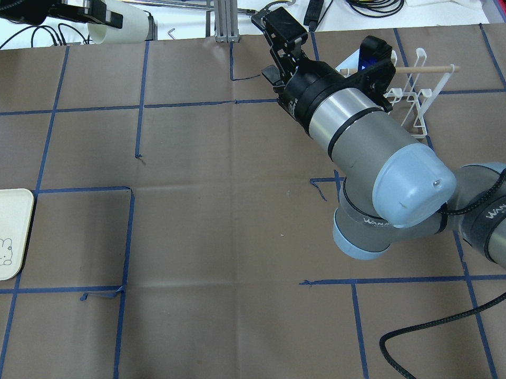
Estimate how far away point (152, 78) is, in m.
1.033
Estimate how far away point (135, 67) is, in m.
1.052
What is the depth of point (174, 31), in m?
1.213
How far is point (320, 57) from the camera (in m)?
1.031
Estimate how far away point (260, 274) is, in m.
0.794
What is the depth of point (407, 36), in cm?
104.1
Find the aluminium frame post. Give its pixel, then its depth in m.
(226, 11), 0.974 m
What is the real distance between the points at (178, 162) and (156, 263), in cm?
25.8
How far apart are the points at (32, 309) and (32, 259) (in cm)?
10.9
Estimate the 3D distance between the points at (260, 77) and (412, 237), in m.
0.682
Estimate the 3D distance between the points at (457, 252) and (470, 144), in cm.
28.2
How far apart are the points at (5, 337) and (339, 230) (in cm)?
72.1
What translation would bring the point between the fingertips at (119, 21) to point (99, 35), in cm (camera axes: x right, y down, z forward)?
-4.5, 0.6, 3.9
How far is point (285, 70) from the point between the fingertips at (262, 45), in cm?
9.2
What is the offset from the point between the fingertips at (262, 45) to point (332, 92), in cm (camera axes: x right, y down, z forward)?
6.6, 10.2, -12.3
